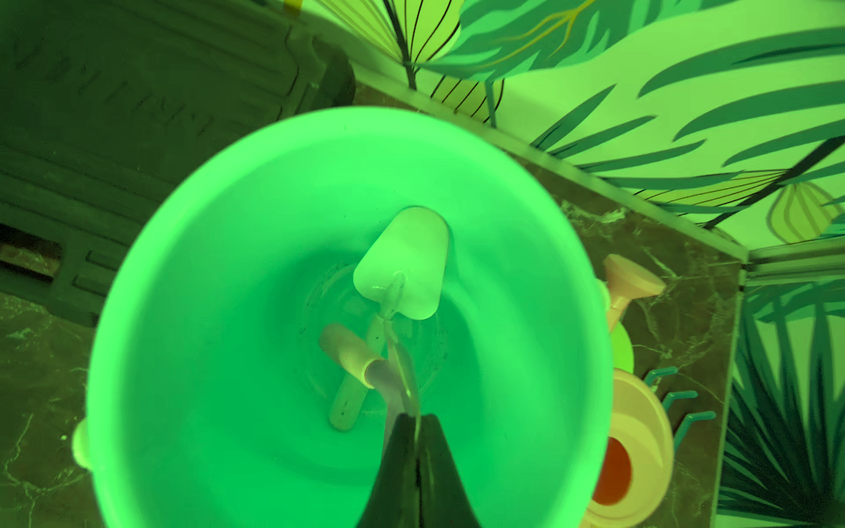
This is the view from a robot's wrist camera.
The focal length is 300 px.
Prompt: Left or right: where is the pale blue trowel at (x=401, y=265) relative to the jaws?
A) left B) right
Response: A)

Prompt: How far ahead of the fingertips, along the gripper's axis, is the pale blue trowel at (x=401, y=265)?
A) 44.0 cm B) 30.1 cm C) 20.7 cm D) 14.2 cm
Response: D)

